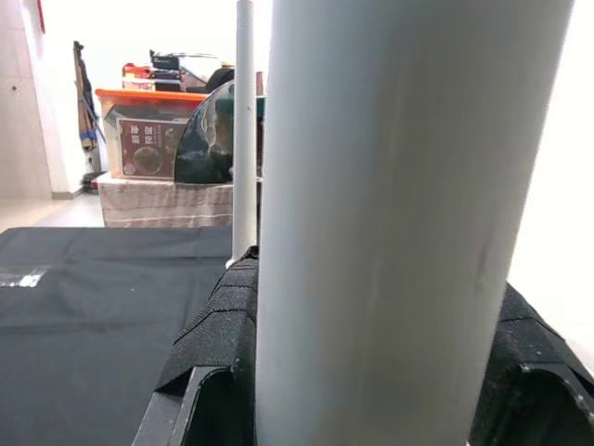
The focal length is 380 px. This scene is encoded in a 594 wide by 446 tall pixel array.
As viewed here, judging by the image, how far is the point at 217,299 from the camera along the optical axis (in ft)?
0.24

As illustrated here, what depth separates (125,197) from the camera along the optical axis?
111.3cm

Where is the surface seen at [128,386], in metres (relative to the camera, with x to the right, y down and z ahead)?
(-0.160, 0.163, 0.365)

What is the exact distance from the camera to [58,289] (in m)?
0.52

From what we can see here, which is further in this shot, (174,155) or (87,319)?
(174,155)

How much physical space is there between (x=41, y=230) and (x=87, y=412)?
490 millimetres

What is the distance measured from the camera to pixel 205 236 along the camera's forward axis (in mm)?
725

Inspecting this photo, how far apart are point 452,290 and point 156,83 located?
1.23 metres

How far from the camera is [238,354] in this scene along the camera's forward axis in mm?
61

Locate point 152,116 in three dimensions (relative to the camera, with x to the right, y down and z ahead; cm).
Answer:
(-40.8, -29.8, 109.0)

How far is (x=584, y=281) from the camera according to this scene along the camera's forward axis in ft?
1.31

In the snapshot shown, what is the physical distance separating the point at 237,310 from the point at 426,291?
3.5 centimetres

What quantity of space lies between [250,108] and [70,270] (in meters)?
0.37

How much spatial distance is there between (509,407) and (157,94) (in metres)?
1.16

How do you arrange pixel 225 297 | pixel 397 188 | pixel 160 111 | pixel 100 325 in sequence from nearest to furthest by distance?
pixel 397 188 → pixel 225 297 → pixel 100 325 → pixel 160 111

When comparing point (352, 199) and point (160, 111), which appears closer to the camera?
point (352, 199)

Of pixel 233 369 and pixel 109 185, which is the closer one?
pixel 233 369

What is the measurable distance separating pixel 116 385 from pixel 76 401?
0.112 ft

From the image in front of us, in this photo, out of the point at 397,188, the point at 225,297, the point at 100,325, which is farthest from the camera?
the point at 100,325

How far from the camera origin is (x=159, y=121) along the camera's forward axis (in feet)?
3.59

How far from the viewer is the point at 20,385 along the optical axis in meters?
0.36

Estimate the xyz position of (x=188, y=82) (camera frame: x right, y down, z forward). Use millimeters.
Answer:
(-320, -421, 1154)

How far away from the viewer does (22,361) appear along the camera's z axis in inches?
15.21
